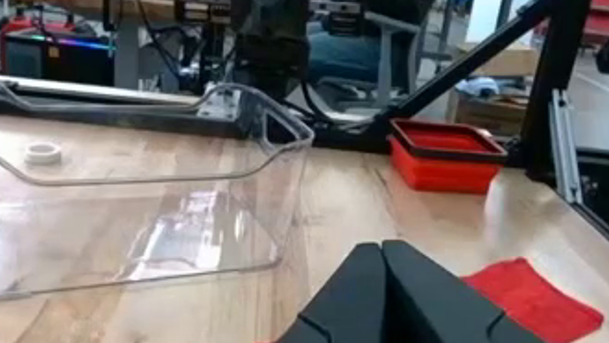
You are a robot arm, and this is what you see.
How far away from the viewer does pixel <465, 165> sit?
66 centimeters
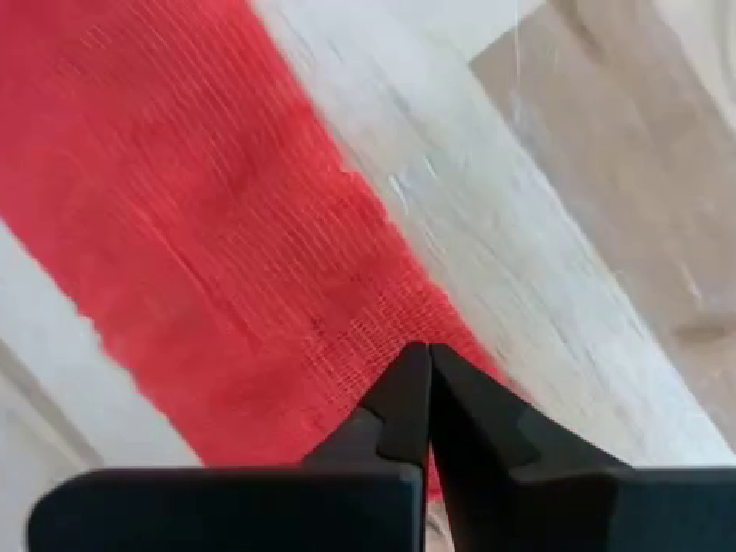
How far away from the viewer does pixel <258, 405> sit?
16 centimeters
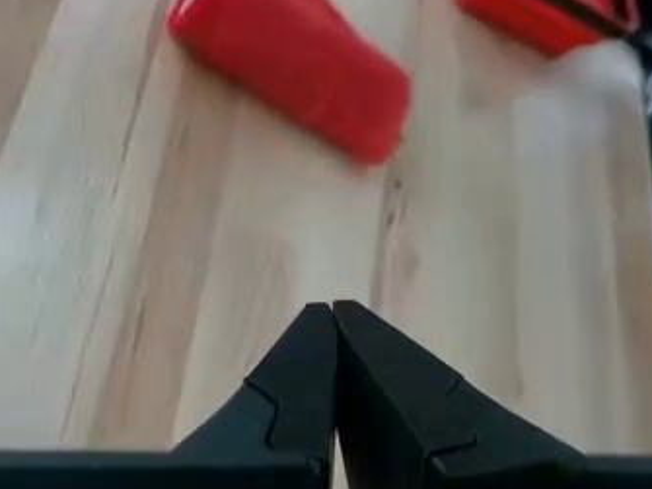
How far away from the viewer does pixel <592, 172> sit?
43 centimeters
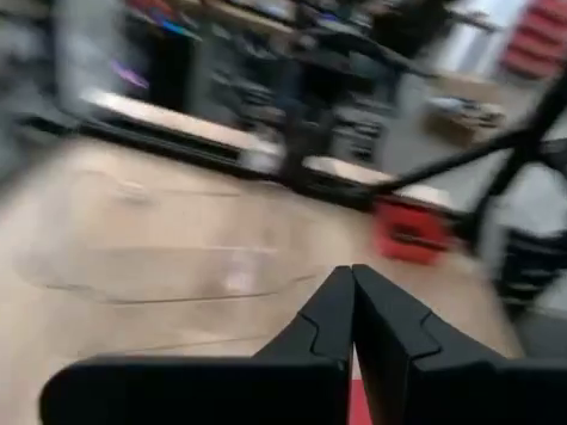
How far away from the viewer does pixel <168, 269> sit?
49 centimeters
